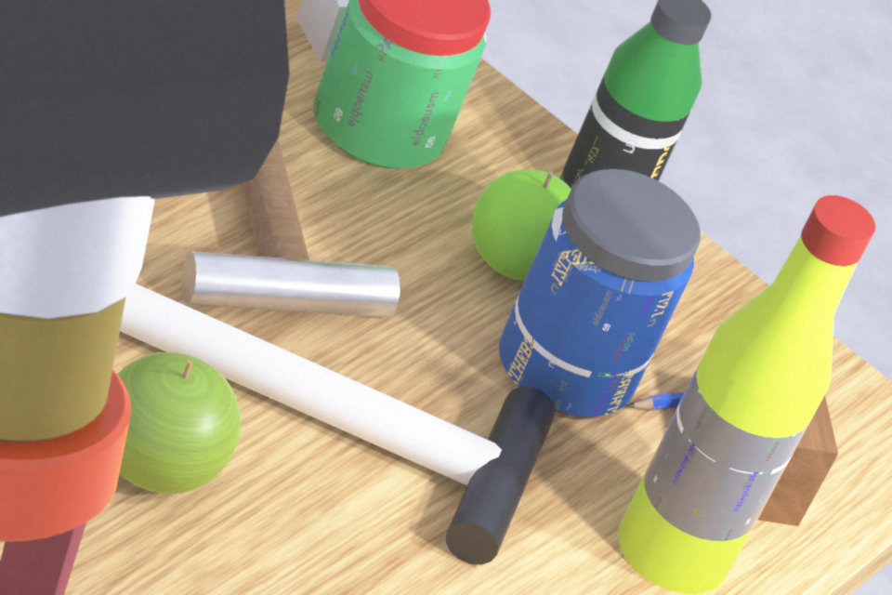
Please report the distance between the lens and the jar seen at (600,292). around 5.2ft
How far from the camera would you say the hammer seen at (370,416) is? around 5.1ft
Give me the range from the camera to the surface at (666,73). around 5.5ft
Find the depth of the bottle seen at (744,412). around 4.9ft
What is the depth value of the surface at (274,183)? around 5.5ft
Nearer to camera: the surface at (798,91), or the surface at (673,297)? the surface at (673,297)
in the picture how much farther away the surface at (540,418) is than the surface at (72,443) around 2.1ft
